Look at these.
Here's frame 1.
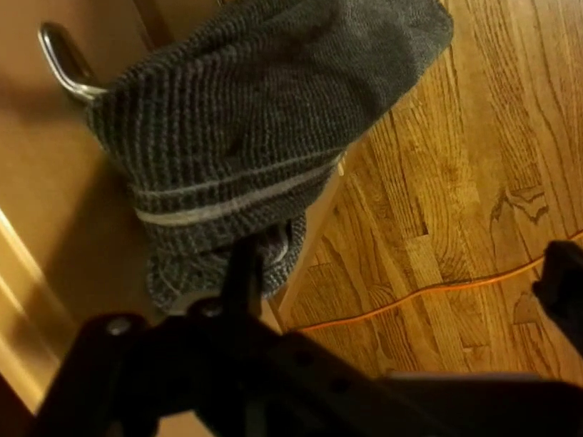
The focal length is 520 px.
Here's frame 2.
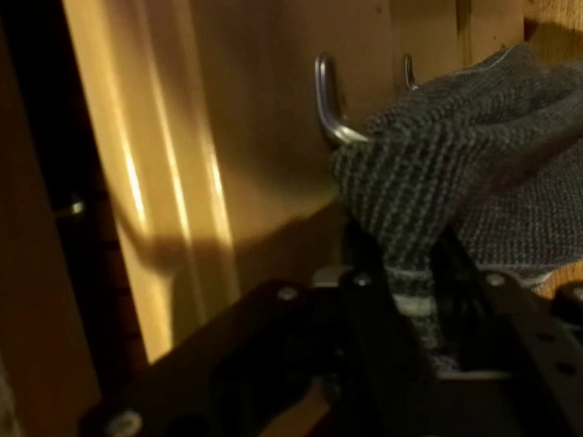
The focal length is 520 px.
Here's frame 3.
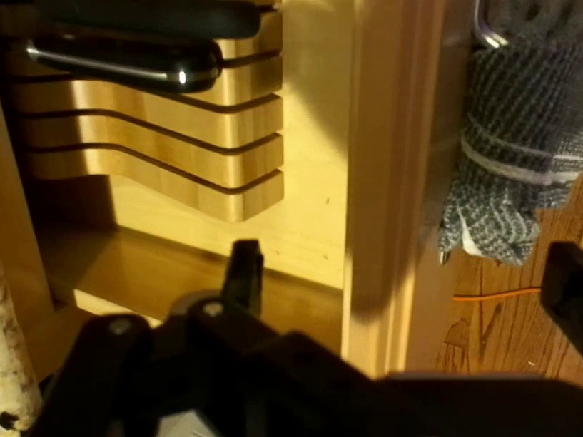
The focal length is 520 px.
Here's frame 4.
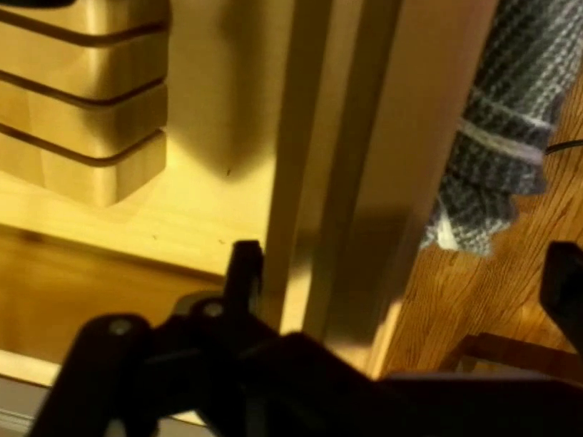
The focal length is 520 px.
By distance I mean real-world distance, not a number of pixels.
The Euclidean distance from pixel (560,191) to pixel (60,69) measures 102 cm.
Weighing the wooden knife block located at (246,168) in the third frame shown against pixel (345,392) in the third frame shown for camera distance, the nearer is pixel (345,392) in the third frame shown.
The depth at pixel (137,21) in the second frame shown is 13 cm.
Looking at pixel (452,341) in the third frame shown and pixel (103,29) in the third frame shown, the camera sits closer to pixel (103,29) in the third frame shown.
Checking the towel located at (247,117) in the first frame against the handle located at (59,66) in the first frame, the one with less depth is the handle.
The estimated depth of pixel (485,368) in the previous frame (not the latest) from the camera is 121 cm.
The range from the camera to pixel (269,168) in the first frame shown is 22 cm.
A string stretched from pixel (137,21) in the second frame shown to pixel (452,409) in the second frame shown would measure 11 cm.
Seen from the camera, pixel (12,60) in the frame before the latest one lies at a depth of 32 cm.
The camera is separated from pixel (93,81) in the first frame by 19 cm.
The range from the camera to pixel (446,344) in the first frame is 121 cm.
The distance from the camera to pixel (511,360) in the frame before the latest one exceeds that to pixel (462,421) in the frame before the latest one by 109 cm.
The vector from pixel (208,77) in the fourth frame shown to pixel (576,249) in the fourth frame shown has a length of 13 cm.
